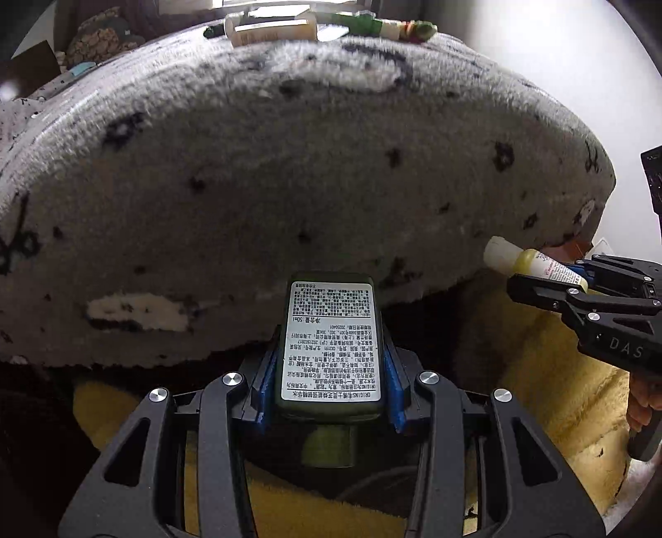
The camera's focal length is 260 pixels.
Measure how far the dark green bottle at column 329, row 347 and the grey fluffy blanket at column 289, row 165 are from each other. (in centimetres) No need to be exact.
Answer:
8 cm
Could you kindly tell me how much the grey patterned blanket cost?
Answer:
I'm sorry, but I can't tell the blanket's price from this photo.
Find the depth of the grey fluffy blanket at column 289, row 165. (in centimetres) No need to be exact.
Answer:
That's 11 cm.
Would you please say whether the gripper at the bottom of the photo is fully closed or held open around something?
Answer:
The gripper's jaws are held partly open around a bottle.
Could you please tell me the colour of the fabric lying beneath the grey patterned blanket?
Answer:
The fabric beneath the grey patterned blanket is yellow.
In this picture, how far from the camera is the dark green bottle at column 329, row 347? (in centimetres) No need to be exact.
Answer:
The depth is 9 cm.
